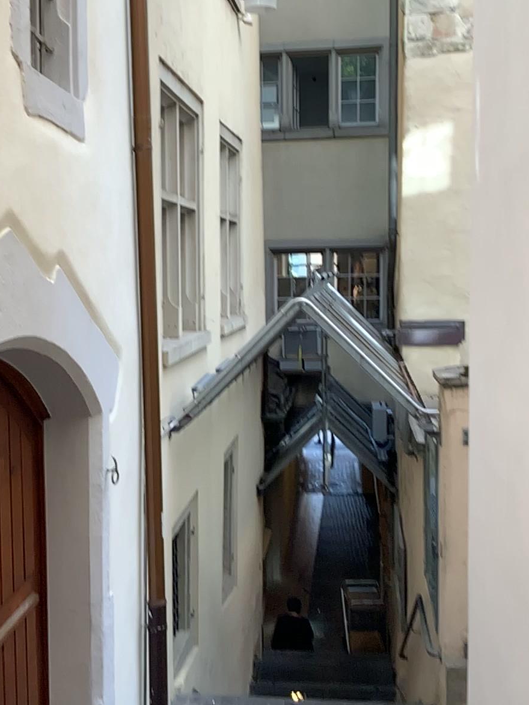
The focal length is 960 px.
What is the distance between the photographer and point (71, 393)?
4.10 metres

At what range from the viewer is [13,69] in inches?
122

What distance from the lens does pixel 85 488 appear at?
14.3 ft

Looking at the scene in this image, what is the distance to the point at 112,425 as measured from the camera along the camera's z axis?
451cm

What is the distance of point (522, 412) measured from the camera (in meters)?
3.27

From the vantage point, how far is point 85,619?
4427mm

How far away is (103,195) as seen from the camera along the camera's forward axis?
4.54 metres

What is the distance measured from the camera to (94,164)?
435cm
